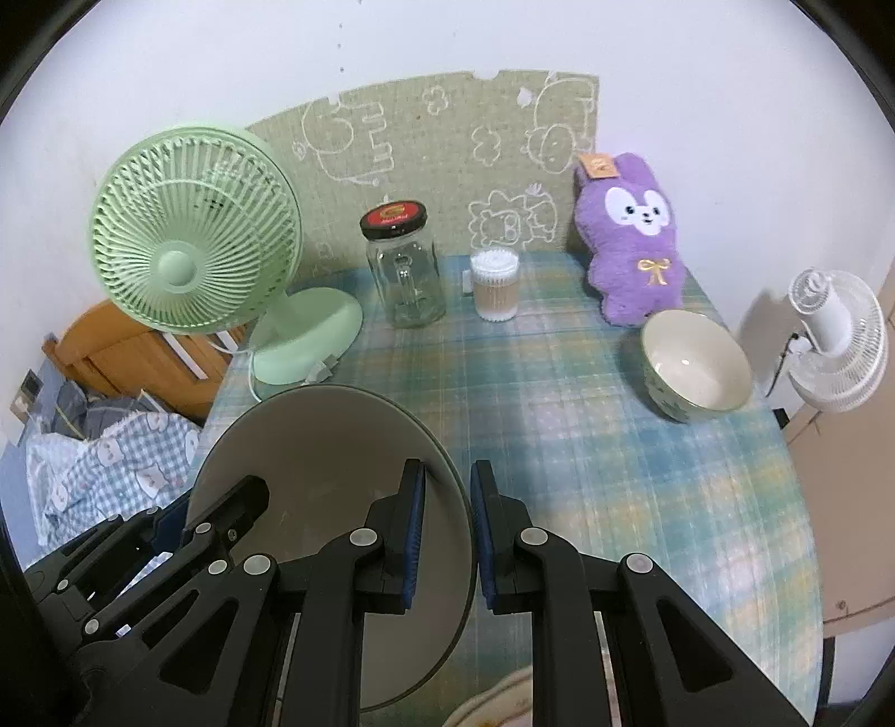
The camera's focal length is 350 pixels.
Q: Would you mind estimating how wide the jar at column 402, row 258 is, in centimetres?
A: Just about 7.0 centimetres.
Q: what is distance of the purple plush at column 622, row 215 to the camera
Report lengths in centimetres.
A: I'd estimate 32.2 centimetres.
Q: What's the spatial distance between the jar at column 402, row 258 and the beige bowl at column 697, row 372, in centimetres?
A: ~33.2 centimetres
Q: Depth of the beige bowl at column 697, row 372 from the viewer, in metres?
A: It's 0.291 metres away.
